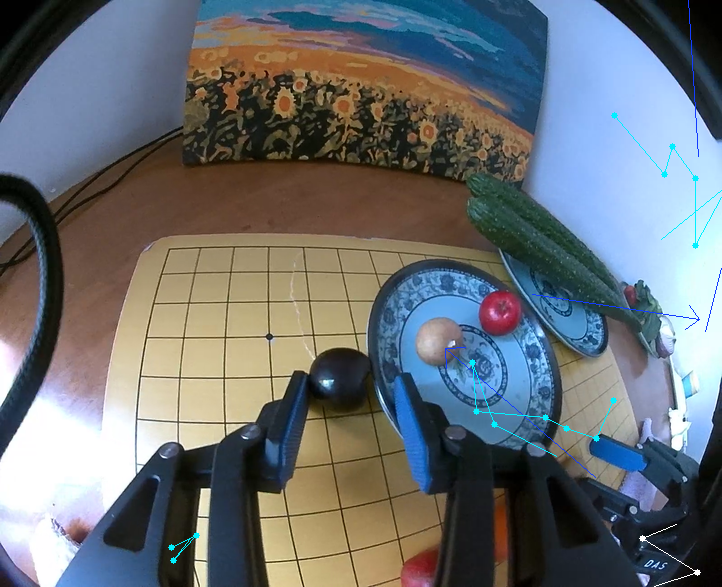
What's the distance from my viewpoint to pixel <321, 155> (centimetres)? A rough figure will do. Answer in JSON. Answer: {"estimate_cm": 26}
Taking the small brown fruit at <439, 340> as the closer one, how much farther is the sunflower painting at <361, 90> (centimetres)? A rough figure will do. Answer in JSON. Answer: {"estimate_cm": 10}
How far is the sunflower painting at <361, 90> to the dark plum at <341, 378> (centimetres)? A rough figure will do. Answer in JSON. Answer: {"estimate_cm": 28}
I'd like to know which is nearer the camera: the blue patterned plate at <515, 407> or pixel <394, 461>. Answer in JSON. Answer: {"estimate": "pixel <394, 461>"}
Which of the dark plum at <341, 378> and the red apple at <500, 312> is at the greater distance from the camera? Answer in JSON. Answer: {"estimate": "red apple"}
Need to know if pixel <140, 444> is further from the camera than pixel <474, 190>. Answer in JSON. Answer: {"estimate": false}
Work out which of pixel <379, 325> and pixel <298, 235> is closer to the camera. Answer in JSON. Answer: {"estimate": "pixel <379, 325>"}
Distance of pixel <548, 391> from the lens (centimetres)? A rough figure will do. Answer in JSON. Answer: {"estimate_cm": 15}
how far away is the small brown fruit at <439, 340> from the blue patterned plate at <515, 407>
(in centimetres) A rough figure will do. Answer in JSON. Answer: {"estimate_cm": 8}
